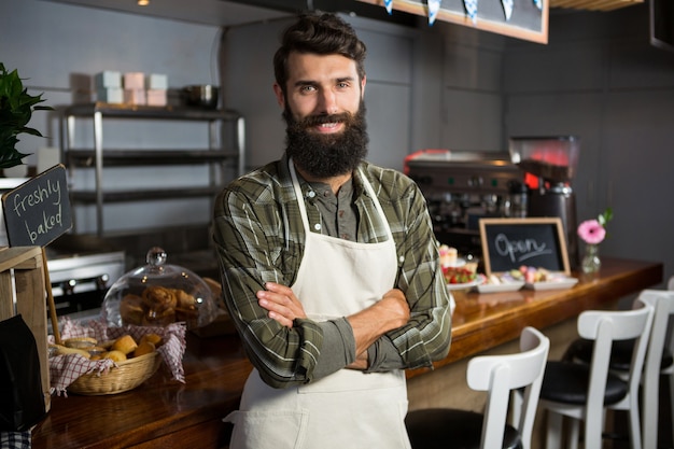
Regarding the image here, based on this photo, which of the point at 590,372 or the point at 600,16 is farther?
the point at 600,16

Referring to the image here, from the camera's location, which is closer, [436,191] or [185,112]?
[436,191]

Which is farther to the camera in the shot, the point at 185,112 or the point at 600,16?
the point at 600,16

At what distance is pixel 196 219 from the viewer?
6.12m

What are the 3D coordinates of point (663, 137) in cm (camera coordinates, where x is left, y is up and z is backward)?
(-261, 70, -619)

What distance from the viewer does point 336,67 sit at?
1.85 metres

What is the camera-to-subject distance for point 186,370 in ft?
6.95

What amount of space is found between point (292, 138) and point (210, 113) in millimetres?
3878

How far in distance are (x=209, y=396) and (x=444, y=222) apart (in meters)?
2.49

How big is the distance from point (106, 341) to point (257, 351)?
67 cm

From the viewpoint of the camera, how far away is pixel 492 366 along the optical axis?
2.02 metres

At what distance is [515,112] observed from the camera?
7191 millimetres

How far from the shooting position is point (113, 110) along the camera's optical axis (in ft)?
16.5

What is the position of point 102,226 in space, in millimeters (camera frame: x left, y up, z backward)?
(1550, -14, -5125)

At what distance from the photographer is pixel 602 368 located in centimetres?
269

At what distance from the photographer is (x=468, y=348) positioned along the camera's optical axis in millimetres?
2678

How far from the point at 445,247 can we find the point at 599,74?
12.6ft

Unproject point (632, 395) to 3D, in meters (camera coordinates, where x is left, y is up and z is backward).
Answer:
(-1.15, -0.66, -3.01)

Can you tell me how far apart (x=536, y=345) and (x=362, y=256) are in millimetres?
721

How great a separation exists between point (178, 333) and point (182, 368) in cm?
11

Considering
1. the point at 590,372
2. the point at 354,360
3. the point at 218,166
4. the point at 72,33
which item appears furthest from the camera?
the point at 218,166

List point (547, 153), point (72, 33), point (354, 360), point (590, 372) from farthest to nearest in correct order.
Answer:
point (72, 33)
point (547, 153)
point (590, 372)
point (354, 360)

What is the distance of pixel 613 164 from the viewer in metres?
6.46
